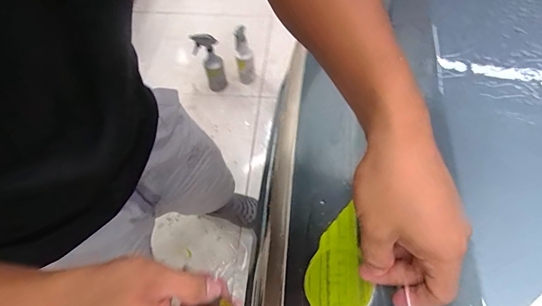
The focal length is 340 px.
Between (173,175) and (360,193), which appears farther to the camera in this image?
(173,175)

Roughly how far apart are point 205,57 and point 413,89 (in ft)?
4.577

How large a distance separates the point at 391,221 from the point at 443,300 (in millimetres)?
68

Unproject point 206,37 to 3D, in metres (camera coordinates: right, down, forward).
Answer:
(-0.280, -0.501, 1.467)

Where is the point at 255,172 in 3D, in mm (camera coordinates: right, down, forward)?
(-66, 83, 1465)

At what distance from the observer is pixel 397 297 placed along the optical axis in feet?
0.851

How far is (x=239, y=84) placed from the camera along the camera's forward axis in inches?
65.47

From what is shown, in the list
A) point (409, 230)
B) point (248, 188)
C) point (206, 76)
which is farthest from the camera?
point (206, 76)

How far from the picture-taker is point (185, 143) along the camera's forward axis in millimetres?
650

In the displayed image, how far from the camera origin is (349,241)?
0.316 meters

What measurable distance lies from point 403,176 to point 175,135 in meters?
0.484

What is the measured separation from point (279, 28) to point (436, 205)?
5.313 ft

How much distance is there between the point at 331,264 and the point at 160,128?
39.0 centimetres

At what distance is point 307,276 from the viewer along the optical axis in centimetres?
32.6

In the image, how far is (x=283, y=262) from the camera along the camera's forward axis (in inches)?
14.22

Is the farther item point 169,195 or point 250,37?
point 250,37

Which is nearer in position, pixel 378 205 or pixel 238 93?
pixel 378 205

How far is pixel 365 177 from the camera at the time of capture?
234mm

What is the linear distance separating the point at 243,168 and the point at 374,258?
1.254 m

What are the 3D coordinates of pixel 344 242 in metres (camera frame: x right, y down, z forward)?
(0.069, 0.084, 0.318)

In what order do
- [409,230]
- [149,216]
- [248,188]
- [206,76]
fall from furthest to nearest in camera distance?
[206,76] → [248,188] → [149,216] → [409,230]

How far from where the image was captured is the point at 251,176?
145.2 cm

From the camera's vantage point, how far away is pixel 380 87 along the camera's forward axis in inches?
9.22
